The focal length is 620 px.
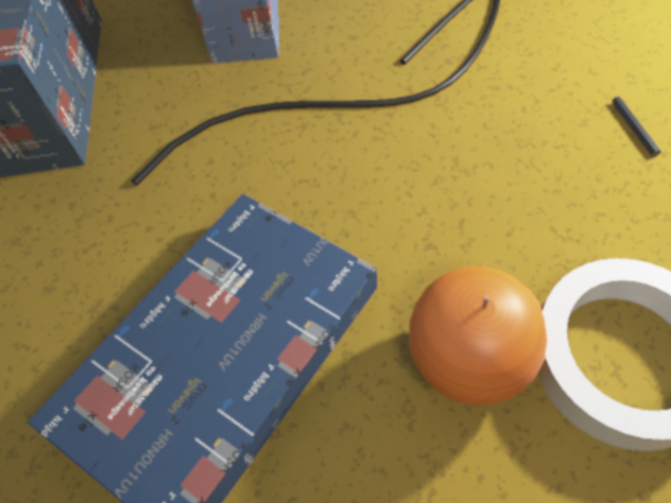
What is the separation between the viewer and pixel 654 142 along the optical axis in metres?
0.422

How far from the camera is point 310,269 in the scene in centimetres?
36.8

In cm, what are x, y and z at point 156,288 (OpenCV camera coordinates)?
(-10.4, 2.1, 37.0)

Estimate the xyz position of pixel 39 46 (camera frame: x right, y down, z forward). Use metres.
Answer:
(-0.192, -0.133, 0.407)

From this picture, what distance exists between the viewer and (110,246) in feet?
1.377

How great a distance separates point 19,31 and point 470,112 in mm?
308

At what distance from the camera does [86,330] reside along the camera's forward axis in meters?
0.389

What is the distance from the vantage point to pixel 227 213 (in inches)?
15.49

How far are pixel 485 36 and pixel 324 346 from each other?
0.297m

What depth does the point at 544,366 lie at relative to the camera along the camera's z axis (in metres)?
0.337

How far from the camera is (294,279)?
0.365 m

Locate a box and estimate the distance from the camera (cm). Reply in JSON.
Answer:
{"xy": [12, 48], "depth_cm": 38.2}

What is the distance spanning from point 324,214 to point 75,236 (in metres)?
0.167

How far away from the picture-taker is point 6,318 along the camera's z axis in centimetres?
39.8
